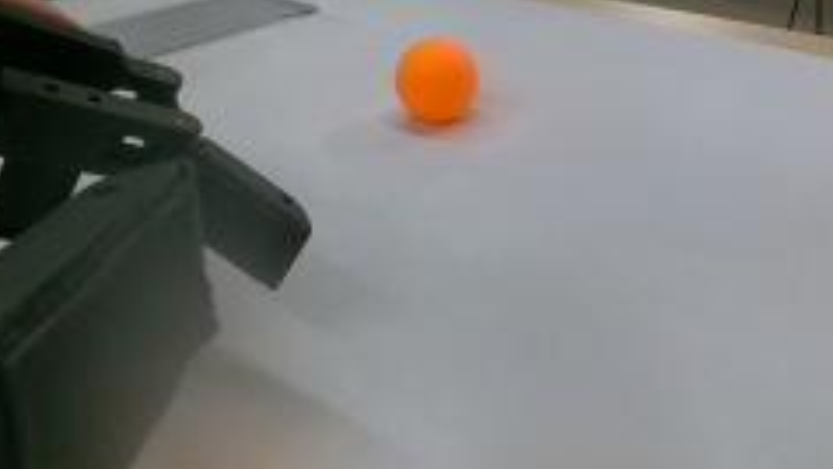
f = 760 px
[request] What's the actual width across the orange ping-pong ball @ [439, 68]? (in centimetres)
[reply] ~4cm
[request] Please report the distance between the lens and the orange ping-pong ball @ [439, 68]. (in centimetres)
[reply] ~35cm
